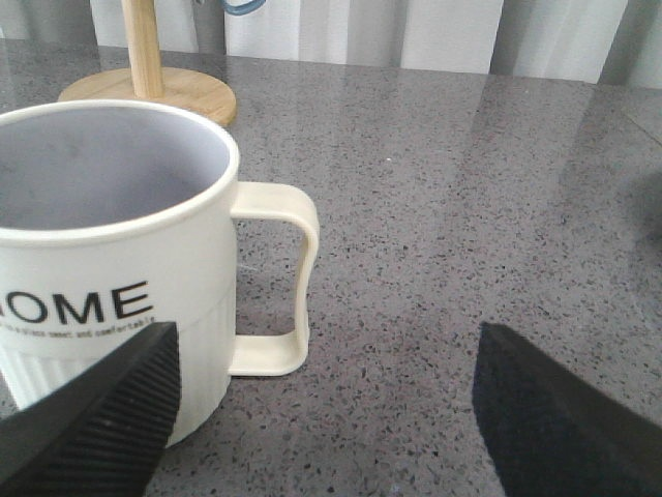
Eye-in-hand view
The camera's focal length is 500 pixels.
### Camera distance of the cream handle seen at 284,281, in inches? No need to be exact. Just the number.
10

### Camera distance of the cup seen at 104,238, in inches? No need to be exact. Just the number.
5

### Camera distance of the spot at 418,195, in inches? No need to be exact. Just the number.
13

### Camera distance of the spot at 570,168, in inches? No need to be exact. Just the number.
15

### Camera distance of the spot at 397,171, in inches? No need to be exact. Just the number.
14

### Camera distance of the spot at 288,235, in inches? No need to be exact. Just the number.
11

